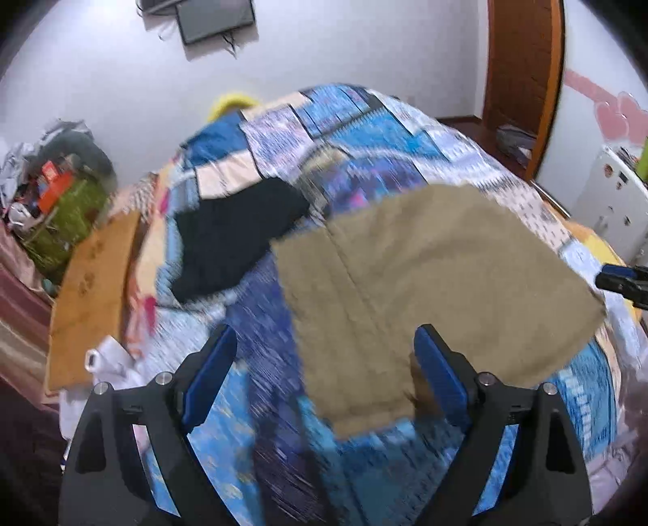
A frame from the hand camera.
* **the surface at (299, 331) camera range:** 7 inches
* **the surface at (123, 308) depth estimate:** 15 inches
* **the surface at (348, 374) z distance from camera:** 5 inches
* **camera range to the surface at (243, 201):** 19 inches
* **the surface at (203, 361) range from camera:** 3 inches
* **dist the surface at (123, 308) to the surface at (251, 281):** 13 inches
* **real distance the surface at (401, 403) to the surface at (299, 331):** 3 inches
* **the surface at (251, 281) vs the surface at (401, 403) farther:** the surface at (251, 281)
